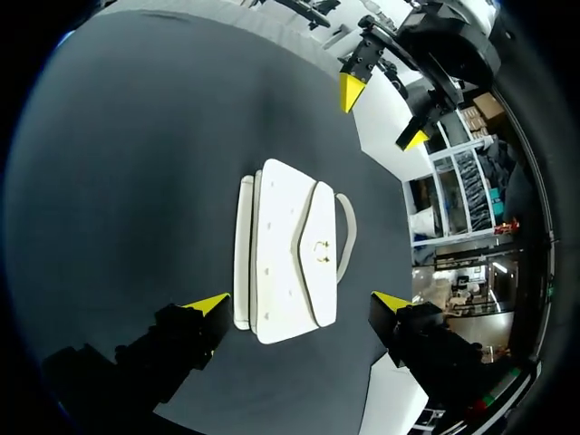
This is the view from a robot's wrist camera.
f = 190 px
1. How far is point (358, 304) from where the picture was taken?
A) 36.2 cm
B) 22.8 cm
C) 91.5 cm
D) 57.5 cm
A
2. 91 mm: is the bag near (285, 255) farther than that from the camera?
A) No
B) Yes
B
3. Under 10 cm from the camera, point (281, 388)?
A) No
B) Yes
A
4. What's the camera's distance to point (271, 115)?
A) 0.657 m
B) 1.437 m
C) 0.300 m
C
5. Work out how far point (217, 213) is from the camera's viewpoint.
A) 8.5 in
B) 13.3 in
A
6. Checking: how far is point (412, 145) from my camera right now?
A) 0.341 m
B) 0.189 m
B
